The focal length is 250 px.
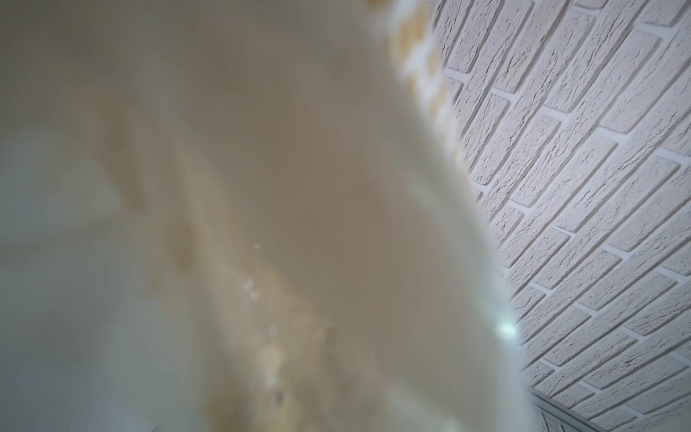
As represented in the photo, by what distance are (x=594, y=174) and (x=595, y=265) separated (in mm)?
190

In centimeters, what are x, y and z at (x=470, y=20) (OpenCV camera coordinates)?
(22.9, -33.7, 46.7)

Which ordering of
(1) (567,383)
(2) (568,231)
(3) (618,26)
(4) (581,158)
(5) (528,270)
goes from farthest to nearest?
(1) (567,383), (5) (528,270), (2) (568,231), (4) (581,158), (3) (618,26)

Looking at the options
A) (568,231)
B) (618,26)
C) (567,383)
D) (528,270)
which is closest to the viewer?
(618,26)

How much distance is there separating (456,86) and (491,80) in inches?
2.44

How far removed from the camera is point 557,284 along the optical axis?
601 mm

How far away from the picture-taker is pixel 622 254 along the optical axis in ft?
1.760

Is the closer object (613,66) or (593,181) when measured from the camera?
(613,66)

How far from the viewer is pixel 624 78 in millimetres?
434

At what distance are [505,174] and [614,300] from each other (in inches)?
13.81

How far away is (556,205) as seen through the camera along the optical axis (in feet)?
1.769

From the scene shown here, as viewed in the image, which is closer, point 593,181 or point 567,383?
point 593,181

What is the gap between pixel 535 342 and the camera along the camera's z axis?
67.5cm

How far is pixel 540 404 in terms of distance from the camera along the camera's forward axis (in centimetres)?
74.2

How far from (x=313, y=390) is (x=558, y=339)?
0.825 metres

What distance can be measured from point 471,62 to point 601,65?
197mm

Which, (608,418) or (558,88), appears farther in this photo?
(608,418)

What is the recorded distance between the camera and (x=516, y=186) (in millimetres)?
550

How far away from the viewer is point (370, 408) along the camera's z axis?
0.064 m

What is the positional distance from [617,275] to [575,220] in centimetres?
14.2

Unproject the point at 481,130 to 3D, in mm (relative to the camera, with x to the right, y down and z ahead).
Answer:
(278, -166, 529)

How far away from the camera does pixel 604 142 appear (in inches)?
18.72

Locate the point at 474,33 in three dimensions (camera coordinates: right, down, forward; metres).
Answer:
(0.240, -0.317, 0.472)
